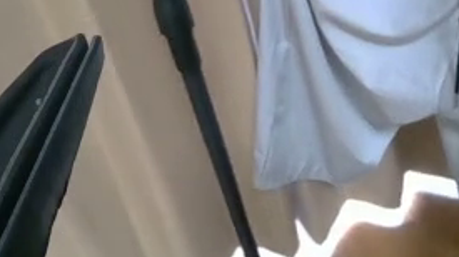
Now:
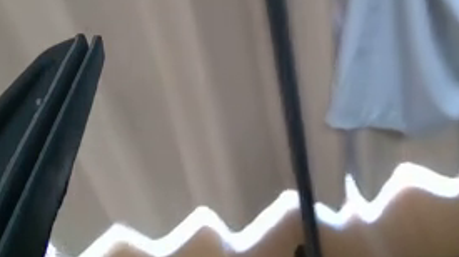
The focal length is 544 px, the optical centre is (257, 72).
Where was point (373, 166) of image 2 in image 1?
[318, 209]
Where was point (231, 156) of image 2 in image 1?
[181, 220]
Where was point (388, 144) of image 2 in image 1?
[327, 188]
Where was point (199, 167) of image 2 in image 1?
[152, 236]
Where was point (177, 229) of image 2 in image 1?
out of view
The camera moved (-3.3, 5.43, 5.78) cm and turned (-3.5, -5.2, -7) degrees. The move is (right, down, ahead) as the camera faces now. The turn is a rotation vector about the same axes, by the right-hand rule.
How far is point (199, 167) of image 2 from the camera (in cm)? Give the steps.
Same point in image 1: (152, 236)
Lens distortion: small
Without the rotation = (152, 236) rotated by (3.5, 5.2, 7) degrees = (187, 188)
Disparity in y = 188 - 167 = 21 px
Pixels from centre = 188 - 72 = 116 px
Depth = (focal length · move down - pixels from centre · move ahead) / disparity = (544 · 5.43 - 116 · 5.78) / 21 = (2953.92 - 670.48) / 21 = 2283.44 / 21 = 108.7 cm
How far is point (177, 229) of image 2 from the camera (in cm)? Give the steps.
Same point in image 1: out of view, so can't triangulate
Estimated depth ≈ 120.5 cm
